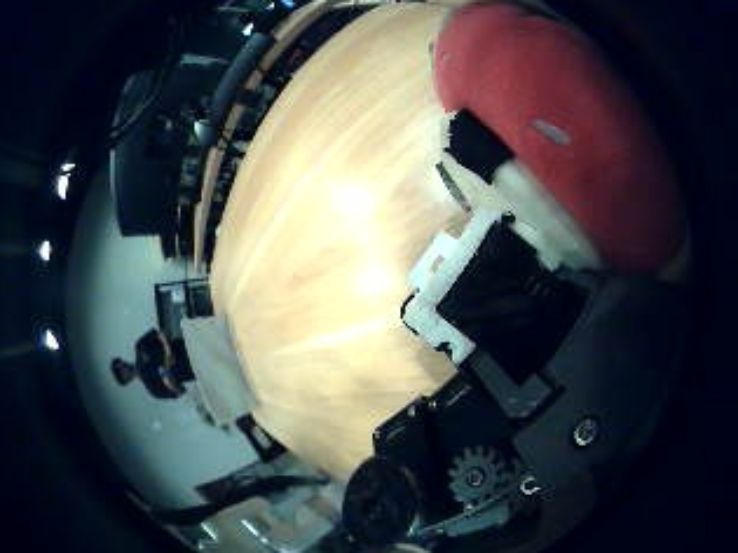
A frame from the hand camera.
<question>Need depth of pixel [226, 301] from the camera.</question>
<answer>0.473m.</answer>
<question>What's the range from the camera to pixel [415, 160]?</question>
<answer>0.103m.</answer>
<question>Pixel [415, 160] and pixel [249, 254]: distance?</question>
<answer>0.313m.</answer>
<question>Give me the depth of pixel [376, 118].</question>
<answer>0.114m.</answer>
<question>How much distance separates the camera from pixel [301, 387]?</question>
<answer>0.232m.</answer>
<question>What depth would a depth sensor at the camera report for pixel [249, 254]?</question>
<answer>0.285m.</answer>
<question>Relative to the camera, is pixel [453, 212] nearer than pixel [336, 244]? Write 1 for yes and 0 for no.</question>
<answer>1</answer>
